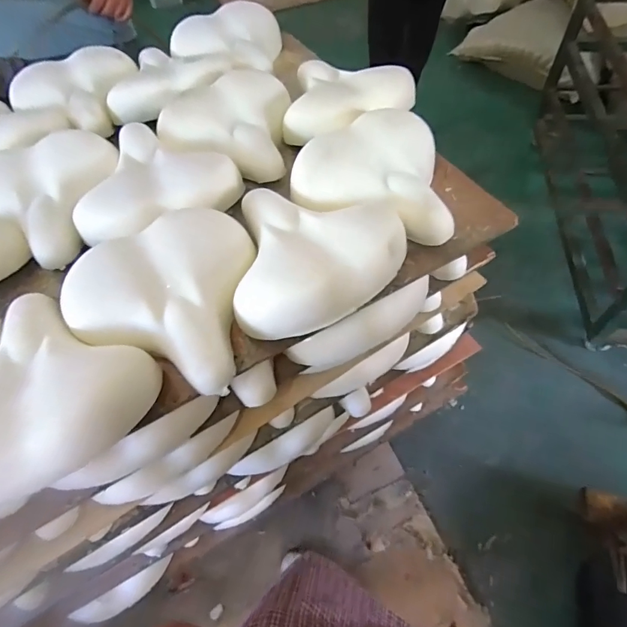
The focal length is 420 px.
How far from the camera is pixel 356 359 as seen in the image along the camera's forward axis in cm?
74.6

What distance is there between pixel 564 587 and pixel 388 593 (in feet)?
1.429

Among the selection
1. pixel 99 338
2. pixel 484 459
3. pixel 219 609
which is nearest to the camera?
pixel 99 338

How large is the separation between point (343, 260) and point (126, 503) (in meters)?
0.486

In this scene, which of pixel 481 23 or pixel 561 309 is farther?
pixel 481 23

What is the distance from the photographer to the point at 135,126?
683 millimetres

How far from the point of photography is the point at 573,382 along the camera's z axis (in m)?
1.313

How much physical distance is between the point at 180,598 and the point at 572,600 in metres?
0.990

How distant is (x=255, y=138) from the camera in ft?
2.253

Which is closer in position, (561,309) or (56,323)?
(56,323)

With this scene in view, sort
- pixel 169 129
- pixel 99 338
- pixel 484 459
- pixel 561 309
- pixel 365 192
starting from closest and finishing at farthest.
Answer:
pixel 99 338 < pixel 365 192 < pixel 169 129 < pixel 484 459 < pixel 561 309

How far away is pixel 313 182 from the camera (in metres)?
0.581

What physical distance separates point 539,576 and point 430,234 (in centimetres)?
103.0

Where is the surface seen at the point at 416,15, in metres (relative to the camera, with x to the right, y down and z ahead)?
(0.373, -1.083, 1.479)

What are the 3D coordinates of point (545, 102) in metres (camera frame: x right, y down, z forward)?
(0.963, -0.878, 1.695)

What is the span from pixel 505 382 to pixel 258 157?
43.68 inches

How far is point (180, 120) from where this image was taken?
70.1 cm

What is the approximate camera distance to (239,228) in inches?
22.89

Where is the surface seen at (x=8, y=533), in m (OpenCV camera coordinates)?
(-0.383, 0.275, 0.540)

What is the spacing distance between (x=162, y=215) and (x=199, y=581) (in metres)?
1.041

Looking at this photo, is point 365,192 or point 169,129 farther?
point 169,129

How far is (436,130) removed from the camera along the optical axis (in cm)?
257.1

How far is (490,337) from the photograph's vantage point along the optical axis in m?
1.413
